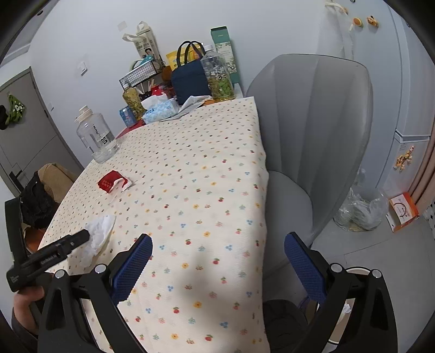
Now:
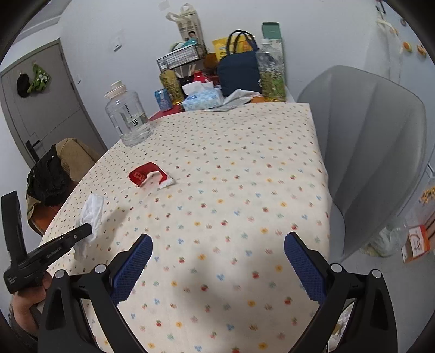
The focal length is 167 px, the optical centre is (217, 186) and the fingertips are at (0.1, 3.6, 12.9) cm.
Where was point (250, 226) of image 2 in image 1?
[186, 206]
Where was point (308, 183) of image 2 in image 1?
[237, 163]
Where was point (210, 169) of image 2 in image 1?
[160, 168]
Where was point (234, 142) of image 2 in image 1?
[181, 143]
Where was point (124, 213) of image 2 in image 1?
[97, 216]
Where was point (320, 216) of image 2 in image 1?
[246, 188]
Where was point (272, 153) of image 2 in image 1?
[210, 145]
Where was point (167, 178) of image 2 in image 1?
[128, 181]
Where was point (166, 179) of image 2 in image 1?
[127, 182]
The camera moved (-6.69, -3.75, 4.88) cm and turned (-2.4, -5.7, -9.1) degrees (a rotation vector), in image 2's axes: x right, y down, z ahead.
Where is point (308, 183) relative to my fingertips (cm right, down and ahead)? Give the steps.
Match in image 1: (237, 163)
Lens distortion: too large to triangulate
Depth ≈ 22.4 cm
Right of the camera ≈ 13.6 cm
Down from the camera ≈ -0.4 cm
Offset = (right, down, depth) − fingertips = (13.6, -0.4, 22.4) − (0.1, 3.6, 12.9) = (13.5, -4.0, 9.5) cm
Between the fingers? no
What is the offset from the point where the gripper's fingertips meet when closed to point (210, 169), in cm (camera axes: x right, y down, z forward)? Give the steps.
Match in image 1: (160, 168)
Lens distortion: too large to triangulate
Depth ≈ 29.9 cm
Right of the camera = (x − centre x) × depth / focal length = (210 − 217) × 29.9 / 167 = -1.3 cm
Down from the camera = (y − centre y) × depth / focal length = (169 − 186) × 29.9 / 167 = -3.0 cm
Offset = (right, down, depth) − fingertips = (-1.3, -3.0, 29.9) − (0.1, 3.6, 12.9) = (-1.4, -6.6, 17.0) cm
Between the fingers? no
